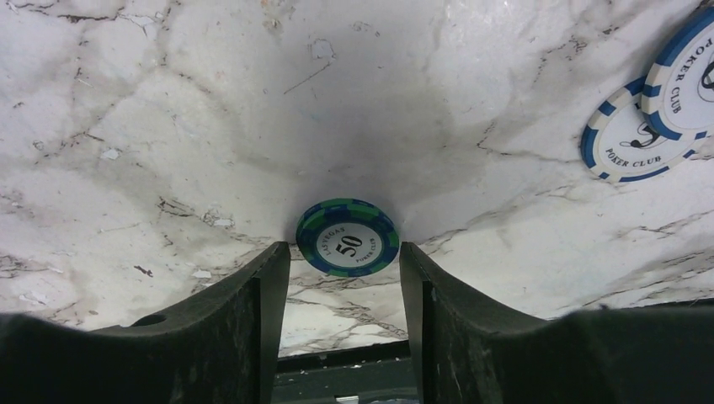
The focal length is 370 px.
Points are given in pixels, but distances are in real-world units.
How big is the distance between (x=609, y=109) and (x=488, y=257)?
7.4cm

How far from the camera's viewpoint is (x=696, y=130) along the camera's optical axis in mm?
113

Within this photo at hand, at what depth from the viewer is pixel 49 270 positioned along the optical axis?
0.17m

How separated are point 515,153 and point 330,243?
7.7 centimetres

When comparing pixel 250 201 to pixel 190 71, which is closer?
pixel 190 71

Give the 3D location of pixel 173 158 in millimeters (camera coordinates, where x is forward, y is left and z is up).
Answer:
(126, 64, 16)

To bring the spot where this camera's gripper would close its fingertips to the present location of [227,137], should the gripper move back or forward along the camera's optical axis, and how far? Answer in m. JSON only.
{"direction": "back", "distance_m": 0.028}

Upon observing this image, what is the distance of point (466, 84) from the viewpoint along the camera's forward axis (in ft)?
0.36

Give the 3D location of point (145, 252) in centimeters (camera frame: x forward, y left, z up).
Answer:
(15.9, 9.3, -2.1)

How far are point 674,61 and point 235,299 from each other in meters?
0.13

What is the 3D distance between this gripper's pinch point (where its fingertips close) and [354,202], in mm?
22

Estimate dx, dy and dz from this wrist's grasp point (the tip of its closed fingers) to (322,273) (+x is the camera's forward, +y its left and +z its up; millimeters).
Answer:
(19, 12, -13)

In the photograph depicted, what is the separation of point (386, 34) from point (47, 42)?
0.310 ft

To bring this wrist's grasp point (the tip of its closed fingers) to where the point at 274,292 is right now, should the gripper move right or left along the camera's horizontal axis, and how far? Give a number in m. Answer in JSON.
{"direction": "left", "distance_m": 0.023}

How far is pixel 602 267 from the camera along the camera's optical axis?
0.17 metres

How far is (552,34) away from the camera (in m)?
0.10

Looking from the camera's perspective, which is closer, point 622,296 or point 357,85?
point 357,85

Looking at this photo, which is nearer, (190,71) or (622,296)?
(190,71)

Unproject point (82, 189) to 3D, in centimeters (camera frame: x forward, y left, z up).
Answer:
(13.5, 10.4, 0.5)

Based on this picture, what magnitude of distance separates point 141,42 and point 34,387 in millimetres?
95

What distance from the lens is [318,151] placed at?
0.12 m

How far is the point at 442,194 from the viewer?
0.450ft

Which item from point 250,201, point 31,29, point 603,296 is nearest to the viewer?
point 31,29

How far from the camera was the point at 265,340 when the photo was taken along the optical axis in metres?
0.11

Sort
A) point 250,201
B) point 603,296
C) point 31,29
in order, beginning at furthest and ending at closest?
point 603,296
point 250,201
point 31,29

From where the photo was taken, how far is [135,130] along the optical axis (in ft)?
0.39

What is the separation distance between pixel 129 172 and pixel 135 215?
0.071ft
